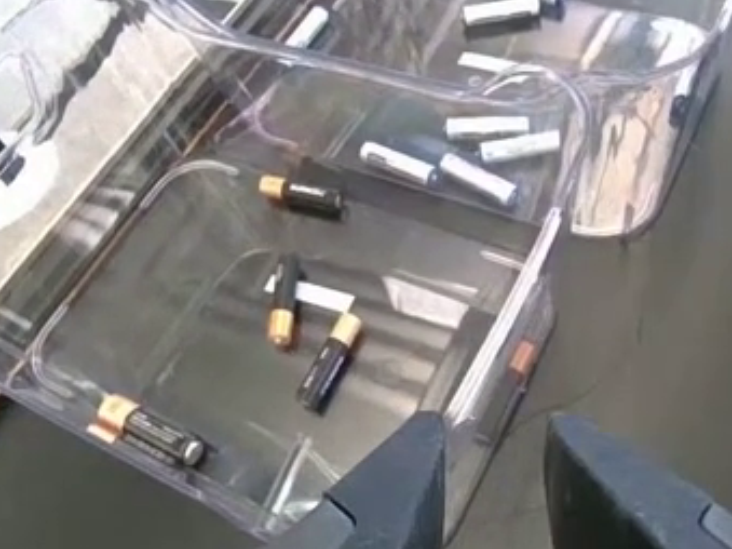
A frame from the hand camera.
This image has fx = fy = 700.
Prompt: Which way should the gripper drift, left or right, to steer clear of the white battery located at (x=484, y=182)?
Options: left | right
Response: left

Prompt: To make the black-and-copper battery located at (x=327, y=370)'s bounding box enclose the white battery located at (x=484, y=182) as well, do you extend it on the left or right side?
Options: left | right
Response: right

Prompt: Using the usual image convention with the origin at the top-left corner, which has a greater row index: the white battery located at (x=484, y=182) or the black-and-copper battery located at (x=327, y=370)?
Options: the black-and-copper battery | the white battery
Response: the black-and-copper battery

